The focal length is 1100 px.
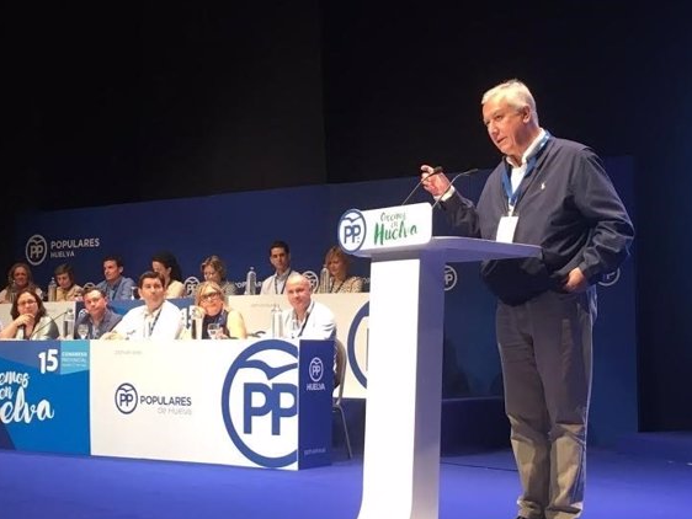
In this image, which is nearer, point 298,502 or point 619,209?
point 619,209

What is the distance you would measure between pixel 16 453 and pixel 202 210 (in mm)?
3490

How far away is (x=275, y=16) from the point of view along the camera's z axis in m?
9.53

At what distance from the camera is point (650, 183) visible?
7131 mm

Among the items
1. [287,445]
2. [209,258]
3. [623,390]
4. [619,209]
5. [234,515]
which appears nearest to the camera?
[619,209]

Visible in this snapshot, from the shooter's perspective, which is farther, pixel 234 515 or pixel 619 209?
pixel 234 515

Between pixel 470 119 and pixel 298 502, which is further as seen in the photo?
pixel 470 119

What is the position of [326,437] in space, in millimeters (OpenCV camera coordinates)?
(-104, 965, 5957)

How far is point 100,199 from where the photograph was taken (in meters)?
11.3

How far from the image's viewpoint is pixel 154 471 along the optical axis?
18.8ft

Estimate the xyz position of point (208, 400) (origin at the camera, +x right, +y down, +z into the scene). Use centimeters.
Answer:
(-77, 79, 615)

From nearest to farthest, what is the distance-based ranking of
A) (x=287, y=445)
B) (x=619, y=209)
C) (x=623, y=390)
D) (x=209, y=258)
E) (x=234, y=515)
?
(x=619, y=209) < (x=234, y=515) < (x=287, y=445) < (x=623, y=390) < (x=209, y=258)

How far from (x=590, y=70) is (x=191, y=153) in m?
4.30

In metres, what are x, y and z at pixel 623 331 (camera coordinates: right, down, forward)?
(1.75, 0.46, 6.99)

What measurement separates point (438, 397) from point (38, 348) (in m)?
4.28

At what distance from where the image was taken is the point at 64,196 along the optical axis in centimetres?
1119

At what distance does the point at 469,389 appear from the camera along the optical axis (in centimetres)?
767

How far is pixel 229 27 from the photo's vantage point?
9.92 metres

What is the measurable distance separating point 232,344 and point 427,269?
306 centimetres

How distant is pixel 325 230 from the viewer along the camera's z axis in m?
8.87

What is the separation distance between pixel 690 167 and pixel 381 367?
4.35 metres

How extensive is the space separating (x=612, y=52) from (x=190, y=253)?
4261 mm

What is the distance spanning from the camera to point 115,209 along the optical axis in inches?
405
